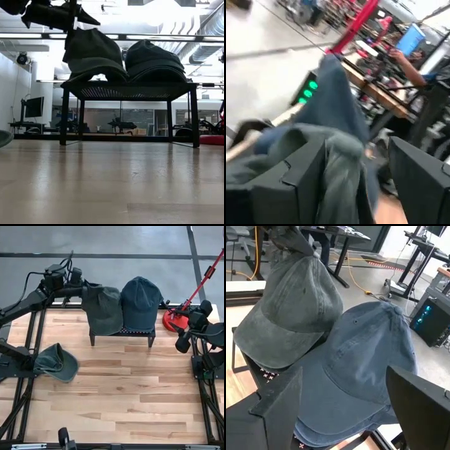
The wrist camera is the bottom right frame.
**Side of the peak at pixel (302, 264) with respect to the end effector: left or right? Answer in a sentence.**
Relative to the end effector, the peak at pixel (302, 264) falls on the left.

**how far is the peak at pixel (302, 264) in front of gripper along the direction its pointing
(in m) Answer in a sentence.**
Along the gripper's pointing direction, the peak at pixel (302, 264) lies ahead of the fingertips by 0.291m.

